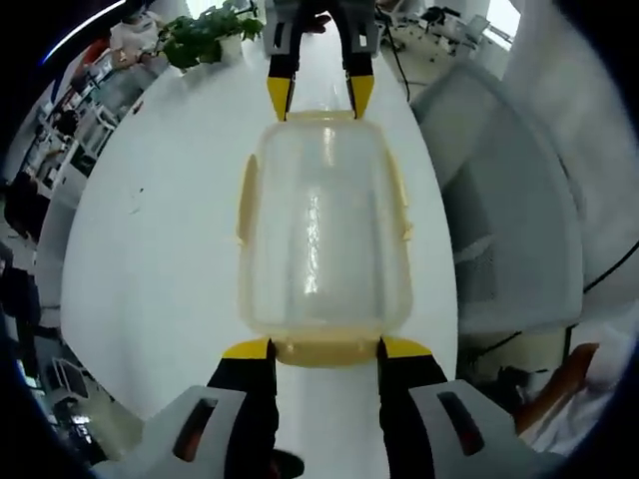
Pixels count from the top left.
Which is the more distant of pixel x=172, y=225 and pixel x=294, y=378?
Pixel x=172, y=225 is deeper.
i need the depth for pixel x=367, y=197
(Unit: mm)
Maybe 202 mm.
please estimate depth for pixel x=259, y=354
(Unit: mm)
It's 85 mm away.
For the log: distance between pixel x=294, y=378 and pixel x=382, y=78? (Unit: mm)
It's about 624 mm.
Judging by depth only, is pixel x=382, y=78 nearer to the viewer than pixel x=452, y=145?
Nope
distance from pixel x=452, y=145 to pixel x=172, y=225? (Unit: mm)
Straight line: 507 mm.
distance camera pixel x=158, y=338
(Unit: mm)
The depth is 239 mm.
